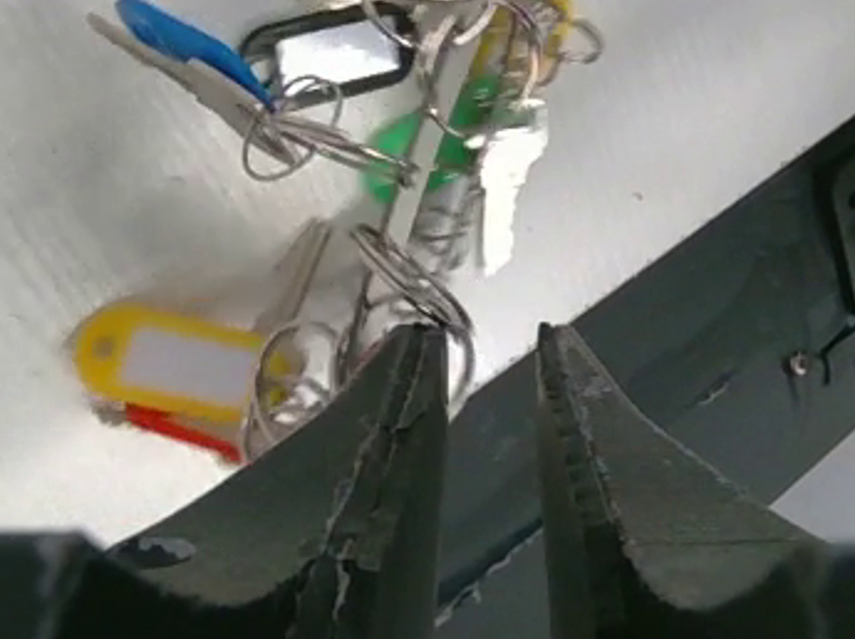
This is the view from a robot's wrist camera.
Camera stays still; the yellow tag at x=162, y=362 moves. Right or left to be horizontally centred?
right

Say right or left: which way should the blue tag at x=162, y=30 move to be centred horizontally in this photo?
right

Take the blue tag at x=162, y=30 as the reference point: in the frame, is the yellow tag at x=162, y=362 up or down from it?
down

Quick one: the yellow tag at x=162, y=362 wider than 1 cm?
yes

